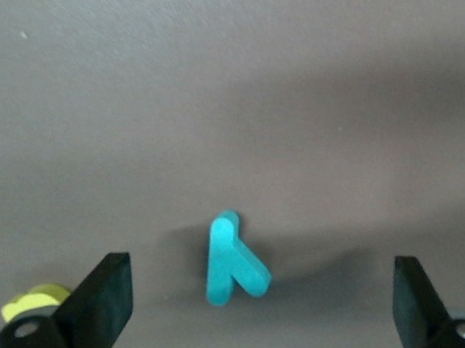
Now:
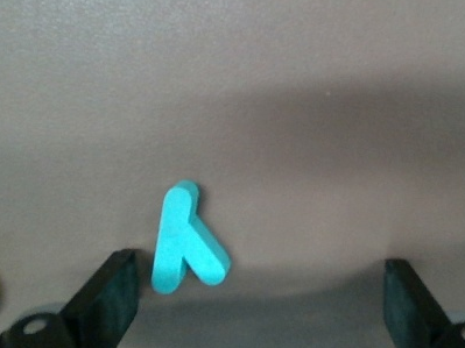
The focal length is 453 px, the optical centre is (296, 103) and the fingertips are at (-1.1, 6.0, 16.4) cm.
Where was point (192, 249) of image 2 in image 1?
[238, 267]
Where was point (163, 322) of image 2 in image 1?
[221, 330]
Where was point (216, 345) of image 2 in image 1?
[265, 345]
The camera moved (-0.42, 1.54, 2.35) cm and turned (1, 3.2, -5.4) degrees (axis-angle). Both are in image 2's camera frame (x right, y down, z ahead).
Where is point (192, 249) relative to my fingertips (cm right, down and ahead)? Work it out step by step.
In image 1: (238, 267)
Lens distortion: small
Without the rotation = (238, 267) rotated by (-1, -3.2, 5.4) degrees = (196, 270)
Disparity in y = 270 − 249 = 21 px
Pixels from centre = 270 − 103 = 167 px
Depth = (focal length × move down − pixels from centre × move ahead) / disparity = (453 × 1.54 − 167 × 2.35) / 21 = (697.62 − 392.45) / 21 = 305.17 / 21 = 14.5 cm
Right of the camera = (x − centre x) × depth / focal length = (192 − 296) × 14.5 / 453 = -3.3 cm
Down from the camera = (y − centre y) × depth / focal length = (249 − 103) × 14.5 / 453 = 4.7 cm
Offset = (right, down, depth) − fingertips = (-3.3, 4.7, 14.5) − (-1.1, 6.0, 16.4) = (-2.2, -1.3, -1.9) cm
Between the fingers? maybe
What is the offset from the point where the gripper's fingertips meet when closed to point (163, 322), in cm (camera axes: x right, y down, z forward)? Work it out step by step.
In image 1: (221, 330)
Lens distortion: small
Without the rotation = (221, 330) rotated by (-1, -3.2, 5.4) degrees = (172, 333)
Disparity in y = 333 − 322 = 11 px
Pixels from centre = 333 − 103 = 230 px
Depth = (focal length × move down − pixels from centre × move ahead) / disparity = (453 × 1.54 − 230 × 2.35) / 11 = (697.62 − 540.5) / 11 = 157.12 / 11 = 14.3 cm
Right of the camera ≈ -4.3 cm
Down from the camera ≈ 7.1 cm
Offset = (right, down, depth) − fingertips = (-4.3, 7.1, 14.3) − (-1.1, 6.0, 16.4) = (-3.2, 1.1, -2.1) cm
Between the fingers? maybe
